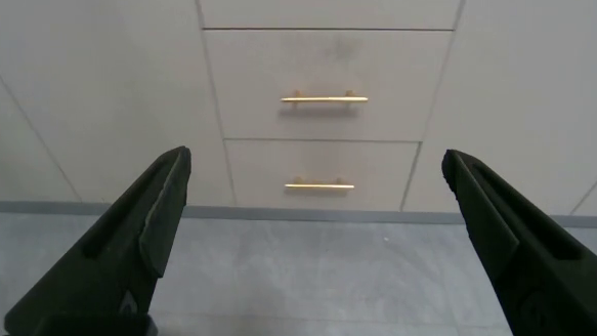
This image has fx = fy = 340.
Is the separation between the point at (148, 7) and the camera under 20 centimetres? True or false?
false
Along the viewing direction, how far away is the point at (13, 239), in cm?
approximately 83.4 centimetres
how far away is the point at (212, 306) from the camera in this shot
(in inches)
approximately 27.9 inches
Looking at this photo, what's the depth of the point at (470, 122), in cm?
approximately 66.7 centimetres
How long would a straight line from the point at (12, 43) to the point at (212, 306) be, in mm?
approximately 616 millimetres
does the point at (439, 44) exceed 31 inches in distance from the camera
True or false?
false
